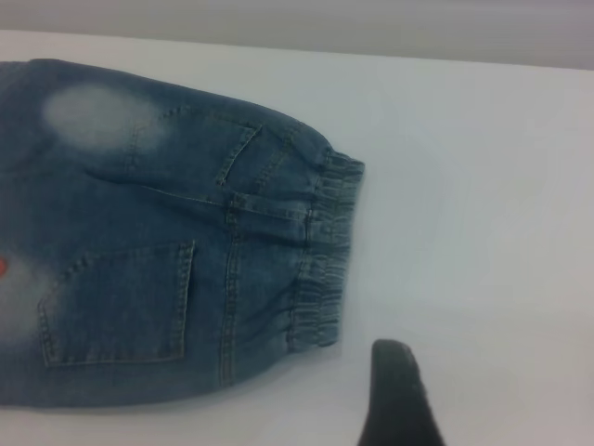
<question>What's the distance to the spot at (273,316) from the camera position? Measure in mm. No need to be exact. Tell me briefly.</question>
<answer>I'd say 473 mm.</answer>
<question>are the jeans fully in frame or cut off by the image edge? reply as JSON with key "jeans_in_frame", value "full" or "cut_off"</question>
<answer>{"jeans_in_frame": "cut_off"}</answer>
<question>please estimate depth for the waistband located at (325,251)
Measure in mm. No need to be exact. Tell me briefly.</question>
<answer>That's 516 mm.</answer>
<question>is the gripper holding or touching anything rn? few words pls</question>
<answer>No, nothing visible</answer>
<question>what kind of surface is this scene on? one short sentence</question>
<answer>It's a plain white, flat surface, like a tabletop.</answer>
